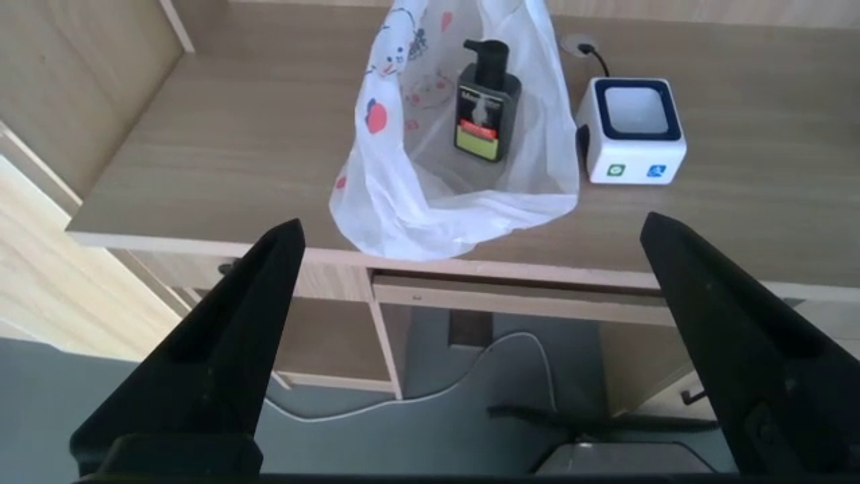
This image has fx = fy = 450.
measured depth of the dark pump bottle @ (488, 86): 45.9 cm
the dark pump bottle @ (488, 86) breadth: 6.3 cm
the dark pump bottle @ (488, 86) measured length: 13.0 cm
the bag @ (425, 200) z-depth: 36.0 cm
